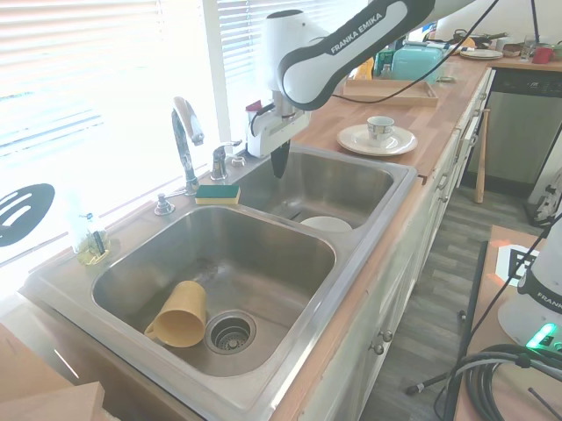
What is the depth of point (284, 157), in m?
0.80
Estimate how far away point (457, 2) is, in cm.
46.9
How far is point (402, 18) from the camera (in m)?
0.47
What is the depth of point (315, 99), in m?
0.56
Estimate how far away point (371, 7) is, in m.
0.47
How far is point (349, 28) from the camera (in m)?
0.49
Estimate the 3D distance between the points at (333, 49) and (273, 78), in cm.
17.3
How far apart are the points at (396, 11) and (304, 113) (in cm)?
34.3
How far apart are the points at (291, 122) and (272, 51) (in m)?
0.17
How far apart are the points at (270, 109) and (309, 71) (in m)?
0.17
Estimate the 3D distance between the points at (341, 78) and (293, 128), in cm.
24.9
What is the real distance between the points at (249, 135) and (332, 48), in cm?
24.3
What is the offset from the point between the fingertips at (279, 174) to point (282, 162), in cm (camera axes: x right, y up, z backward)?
0.6, 2.5, 3.5
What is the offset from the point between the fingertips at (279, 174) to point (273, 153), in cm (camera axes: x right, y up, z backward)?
-1.4, 4.2, 5.2
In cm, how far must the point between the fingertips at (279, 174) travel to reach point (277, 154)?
7.0
